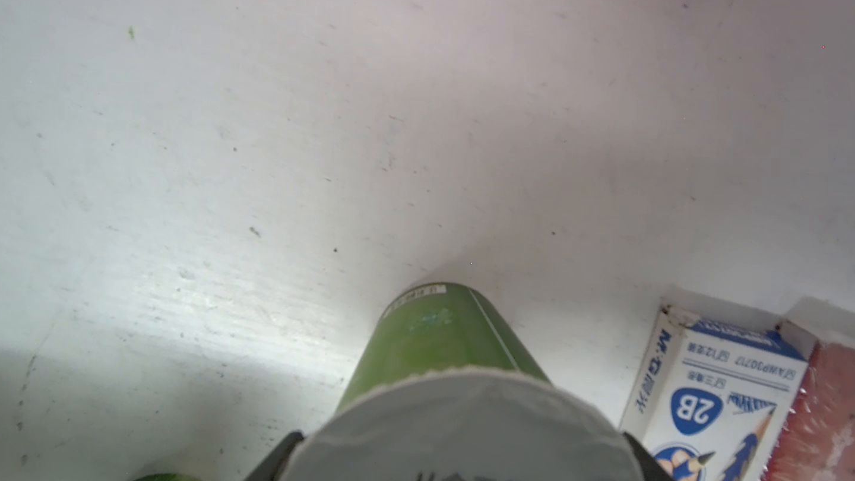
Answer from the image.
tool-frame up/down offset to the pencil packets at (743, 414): Down: 2.8 cm.
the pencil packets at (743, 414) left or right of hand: Right.
